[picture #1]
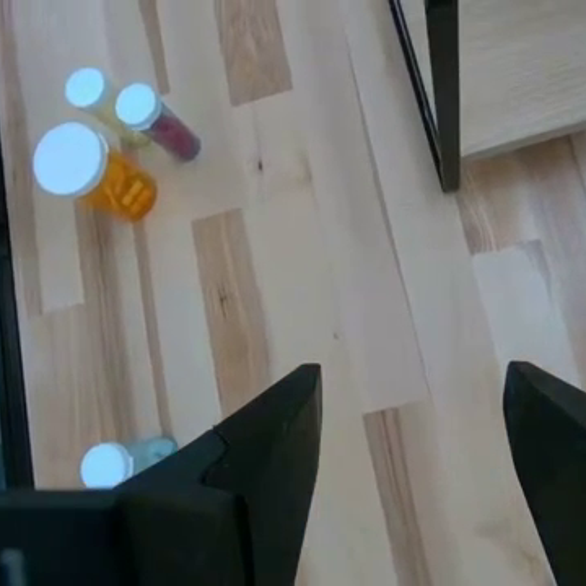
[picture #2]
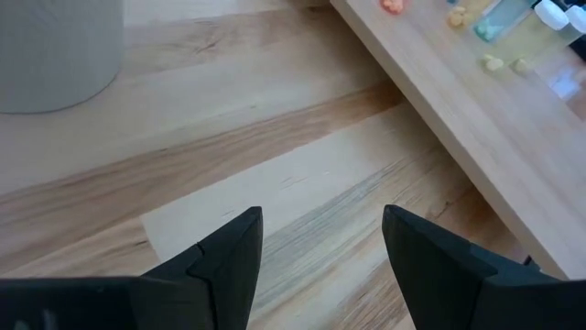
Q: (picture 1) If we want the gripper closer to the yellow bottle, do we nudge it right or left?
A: left
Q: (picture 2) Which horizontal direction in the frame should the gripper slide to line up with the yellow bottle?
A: right
